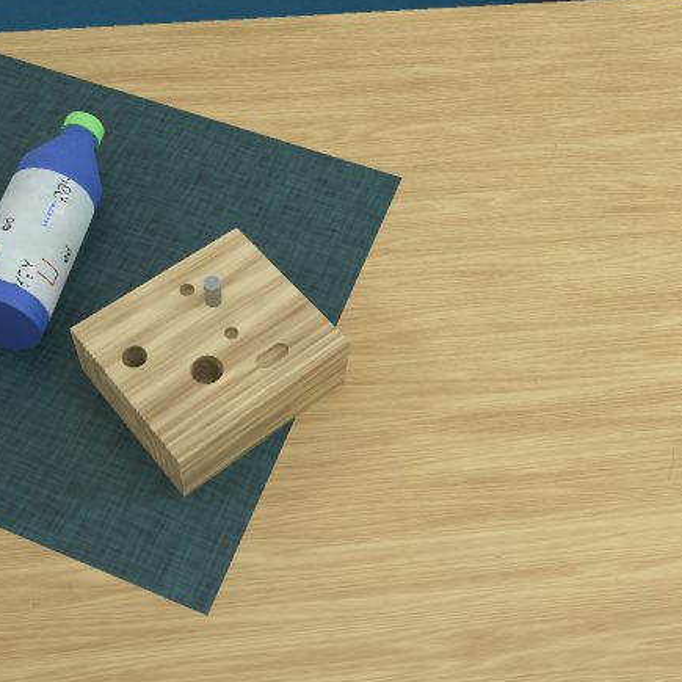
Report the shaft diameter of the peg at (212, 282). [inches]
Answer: 0.4 in
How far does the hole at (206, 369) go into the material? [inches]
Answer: 1.1 in
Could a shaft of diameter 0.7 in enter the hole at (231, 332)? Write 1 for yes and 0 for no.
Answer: 0
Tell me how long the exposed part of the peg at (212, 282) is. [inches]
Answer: 0.8 in
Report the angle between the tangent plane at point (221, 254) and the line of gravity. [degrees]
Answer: 90°
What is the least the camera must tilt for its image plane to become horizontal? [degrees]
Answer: 33°
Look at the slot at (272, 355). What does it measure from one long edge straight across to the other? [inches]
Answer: 0.4 in
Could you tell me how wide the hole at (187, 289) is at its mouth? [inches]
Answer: 0.4 in
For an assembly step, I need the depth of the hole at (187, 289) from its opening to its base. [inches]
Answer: 0.3 in
